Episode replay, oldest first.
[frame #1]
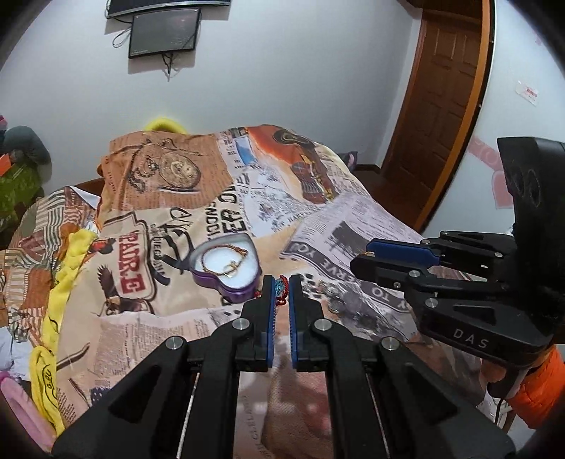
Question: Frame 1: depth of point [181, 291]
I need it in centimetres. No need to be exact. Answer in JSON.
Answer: {"result_cm": 27}

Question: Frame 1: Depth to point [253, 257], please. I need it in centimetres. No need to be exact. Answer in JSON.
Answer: {"result_cm": 30}

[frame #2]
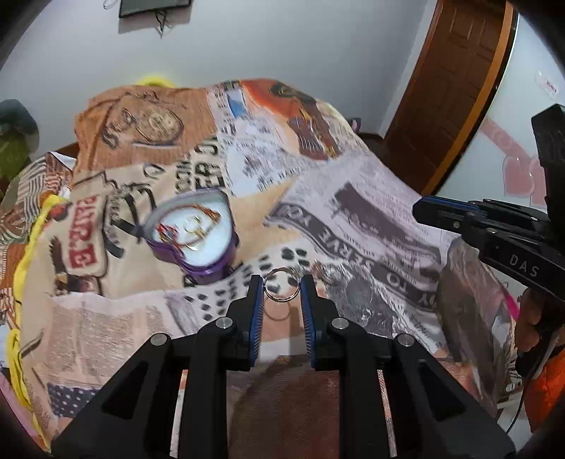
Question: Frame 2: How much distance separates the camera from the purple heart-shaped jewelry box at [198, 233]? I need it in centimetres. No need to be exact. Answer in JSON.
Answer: {"result_cm": 21}

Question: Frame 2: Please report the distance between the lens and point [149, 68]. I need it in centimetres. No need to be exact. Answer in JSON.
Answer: {"result_cm": 79}

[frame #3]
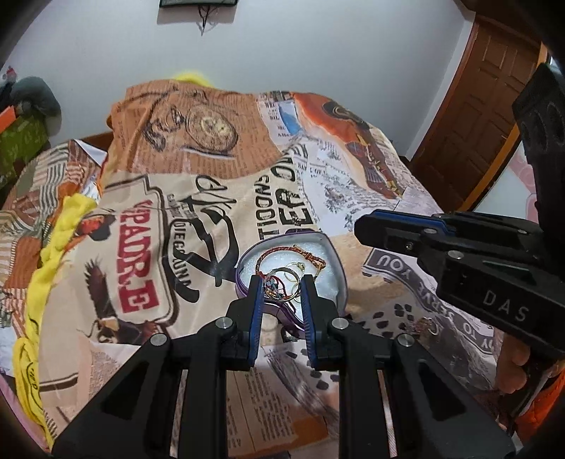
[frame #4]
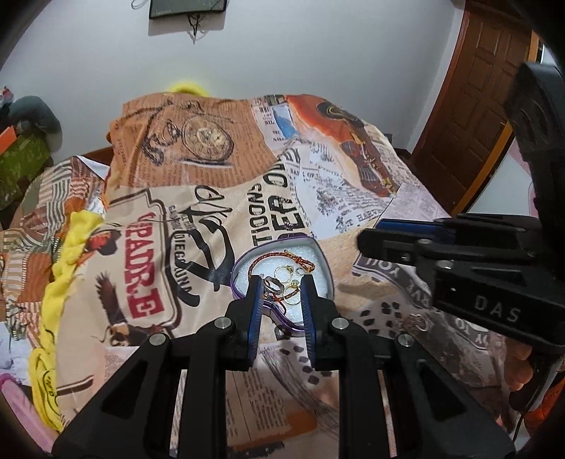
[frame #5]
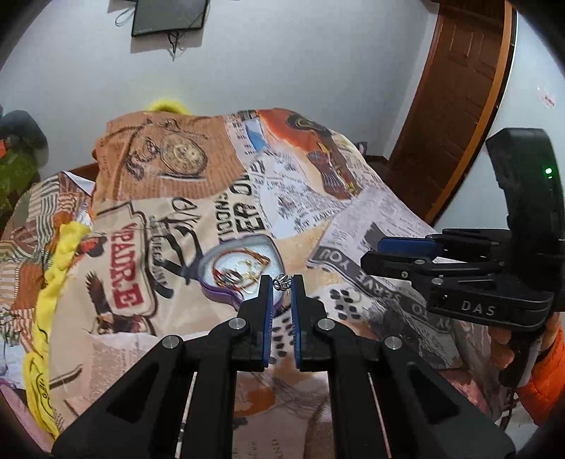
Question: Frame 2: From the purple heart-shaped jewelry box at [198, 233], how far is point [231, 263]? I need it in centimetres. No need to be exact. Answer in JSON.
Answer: {"result_cm": 5}

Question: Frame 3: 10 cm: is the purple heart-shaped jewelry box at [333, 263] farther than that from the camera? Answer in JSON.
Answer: {"result": true}

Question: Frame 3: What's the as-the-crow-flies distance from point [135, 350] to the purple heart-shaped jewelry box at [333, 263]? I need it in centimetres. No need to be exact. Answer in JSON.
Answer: {"result_cm": 20}

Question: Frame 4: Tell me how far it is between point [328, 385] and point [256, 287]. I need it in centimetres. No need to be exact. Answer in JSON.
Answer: {"result_cm": 12}

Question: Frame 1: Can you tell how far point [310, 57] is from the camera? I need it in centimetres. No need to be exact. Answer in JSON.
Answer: {"result_cm": 117}

